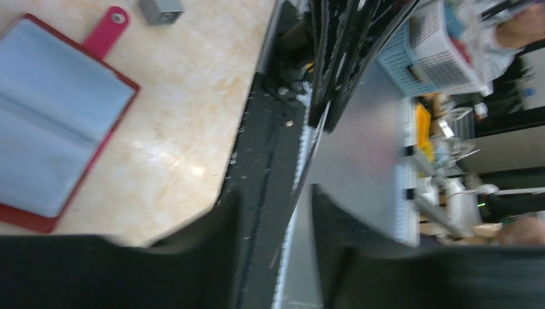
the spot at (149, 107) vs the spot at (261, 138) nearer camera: spot at (149, 107)
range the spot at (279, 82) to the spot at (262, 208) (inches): 7.8
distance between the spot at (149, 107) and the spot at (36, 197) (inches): 5.1
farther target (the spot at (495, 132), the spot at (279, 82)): spot at (495, 132)
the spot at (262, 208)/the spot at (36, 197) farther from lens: spot at (262, 208)
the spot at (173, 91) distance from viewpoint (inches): 12.6
